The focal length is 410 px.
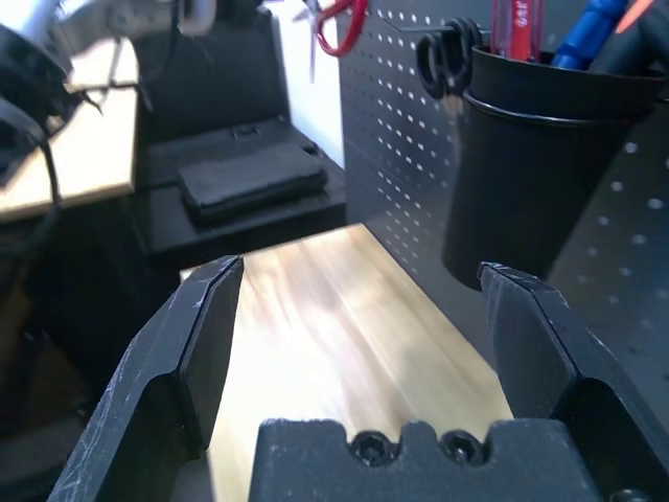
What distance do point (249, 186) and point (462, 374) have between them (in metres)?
0.667

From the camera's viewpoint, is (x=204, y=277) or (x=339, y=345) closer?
(x=204, y=277)

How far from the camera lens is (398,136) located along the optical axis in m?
0.492

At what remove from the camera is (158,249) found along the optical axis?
2.808 feet

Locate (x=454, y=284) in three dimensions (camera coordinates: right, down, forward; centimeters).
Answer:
(14.1, 3.7, 46.4)

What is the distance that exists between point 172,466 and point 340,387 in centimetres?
36.1

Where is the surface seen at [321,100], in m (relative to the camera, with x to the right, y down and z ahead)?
(-0.020, -0.429, 1.177)

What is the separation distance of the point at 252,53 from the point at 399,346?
4.150 feet

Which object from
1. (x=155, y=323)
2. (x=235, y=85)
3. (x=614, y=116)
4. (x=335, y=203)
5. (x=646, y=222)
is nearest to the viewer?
(x=155, y=323)

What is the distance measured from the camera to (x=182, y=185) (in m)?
1.012

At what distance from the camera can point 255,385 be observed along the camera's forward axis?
1.426 ft

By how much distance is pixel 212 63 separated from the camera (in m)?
1.374

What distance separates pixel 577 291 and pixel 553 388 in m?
0.261

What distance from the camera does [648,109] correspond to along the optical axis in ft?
0.596

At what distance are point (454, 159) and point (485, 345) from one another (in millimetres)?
197

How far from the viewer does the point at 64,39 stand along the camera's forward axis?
0.257 meters

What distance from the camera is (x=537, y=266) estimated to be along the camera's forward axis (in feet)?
0.742

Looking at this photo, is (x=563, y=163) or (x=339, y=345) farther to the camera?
(x=339, y=345)

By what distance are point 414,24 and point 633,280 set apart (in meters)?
0.301

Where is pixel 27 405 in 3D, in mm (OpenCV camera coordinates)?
(-840, 429, 1149)

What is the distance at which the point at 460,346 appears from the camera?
46.4 centimetres

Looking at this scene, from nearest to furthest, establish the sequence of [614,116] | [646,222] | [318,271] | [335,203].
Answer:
[614,116] → [646,222] → [318,271] → [335,203]
